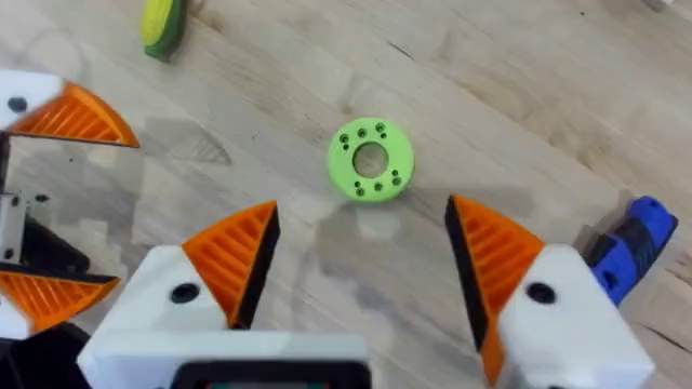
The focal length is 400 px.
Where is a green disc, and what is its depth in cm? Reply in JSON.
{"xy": [369, 160], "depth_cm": 42.4}
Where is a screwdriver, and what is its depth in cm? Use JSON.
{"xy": [634, 243], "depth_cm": 37.3}
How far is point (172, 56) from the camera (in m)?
0.438
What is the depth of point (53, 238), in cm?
44.0
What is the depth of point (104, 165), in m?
0.442
